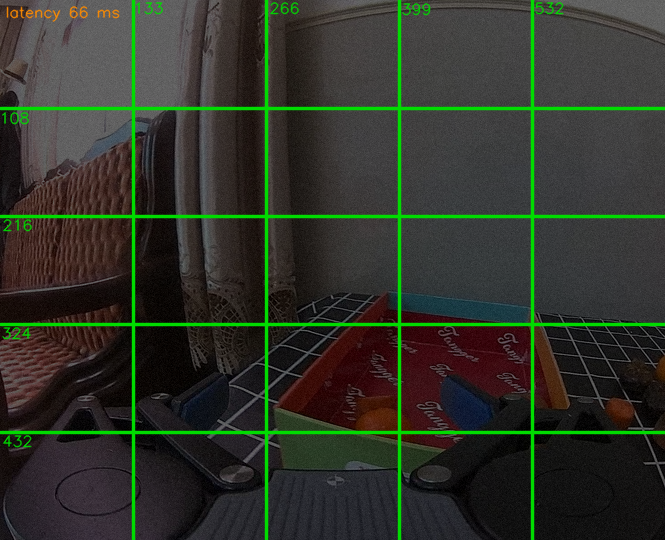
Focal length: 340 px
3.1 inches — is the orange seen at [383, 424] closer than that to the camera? no
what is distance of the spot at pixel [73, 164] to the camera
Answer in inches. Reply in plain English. Roughly 34.1 inches from the viewpoint.
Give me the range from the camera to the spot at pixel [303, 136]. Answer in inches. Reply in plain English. Around 24.1 inches.
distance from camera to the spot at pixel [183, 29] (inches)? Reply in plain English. About 19.7 inches.
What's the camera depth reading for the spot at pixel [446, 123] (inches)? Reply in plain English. The depth is 19.9 inches.
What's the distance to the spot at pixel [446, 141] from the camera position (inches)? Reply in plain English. Depth: 20.2 inches.
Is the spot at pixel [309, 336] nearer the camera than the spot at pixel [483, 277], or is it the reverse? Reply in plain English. The spot at pixel [309, 336] is closer.
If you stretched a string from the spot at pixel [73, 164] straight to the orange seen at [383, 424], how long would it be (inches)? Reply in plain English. My estimate is 48.9 inches.
